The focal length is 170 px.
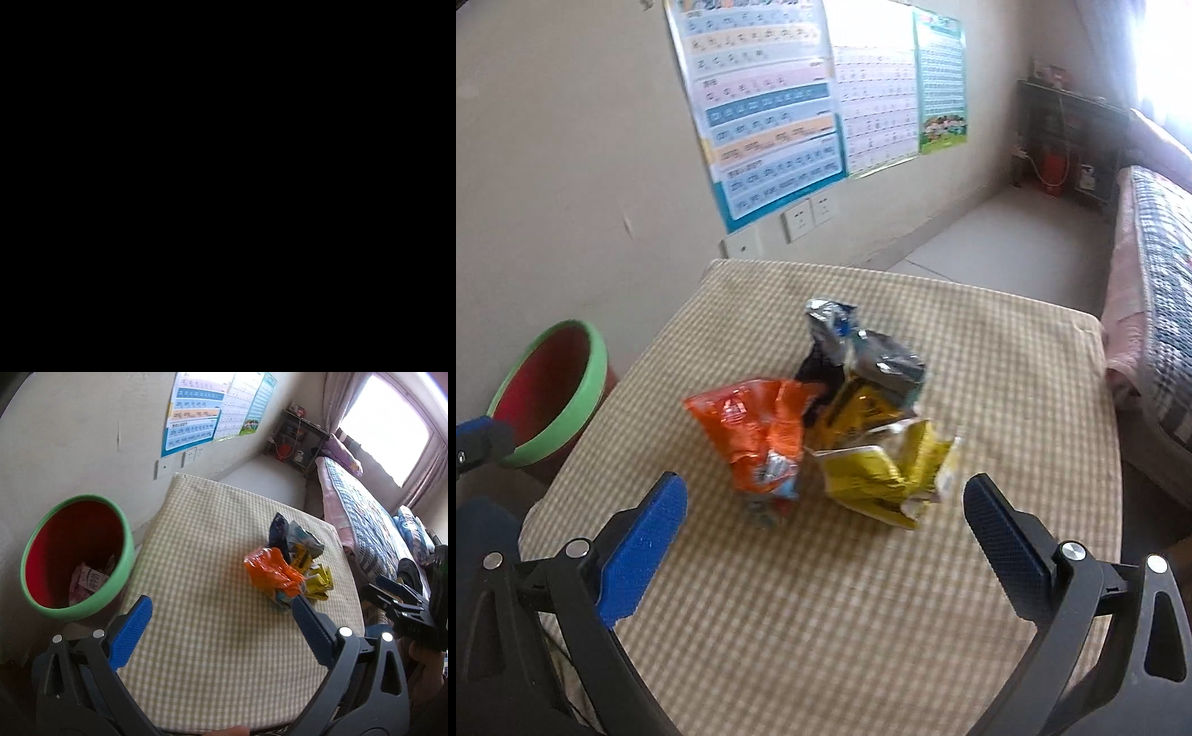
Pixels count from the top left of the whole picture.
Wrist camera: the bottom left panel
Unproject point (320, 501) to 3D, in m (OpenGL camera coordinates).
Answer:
(0.797, 0.381, -1.216)

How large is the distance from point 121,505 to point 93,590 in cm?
34.1

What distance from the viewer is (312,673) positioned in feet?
0.704

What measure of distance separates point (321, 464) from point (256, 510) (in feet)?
4.972

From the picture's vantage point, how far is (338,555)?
1.430ft

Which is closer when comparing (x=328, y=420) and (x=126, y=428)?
(x=126, y=428)

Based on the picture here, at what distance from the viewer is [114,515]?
265 mm

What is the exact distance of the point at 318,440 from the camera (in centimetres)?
182.8

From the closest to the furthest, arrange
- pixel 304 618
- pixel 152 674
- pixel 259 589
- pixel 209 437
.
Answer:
pixel 304 618 < pixel 152 674 < pixel 259 589 < pixel 209 437

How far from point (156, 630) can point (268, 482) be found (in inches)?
64.67

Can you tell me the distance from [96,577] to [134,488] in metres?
0.366

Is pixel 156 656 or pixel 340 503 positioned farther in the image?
pixel 340 503

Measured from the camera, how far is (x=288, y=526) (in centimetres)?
33.7

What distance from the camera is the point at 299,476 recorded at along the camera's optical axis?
1999 mm

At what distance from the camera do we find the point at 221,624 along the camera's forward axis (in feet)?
0.780

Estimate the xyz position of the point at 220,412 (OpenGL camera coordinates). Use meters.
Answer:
(-0.012, 0.692, -0.678)

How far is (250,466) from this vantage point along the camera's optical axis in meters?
1.660
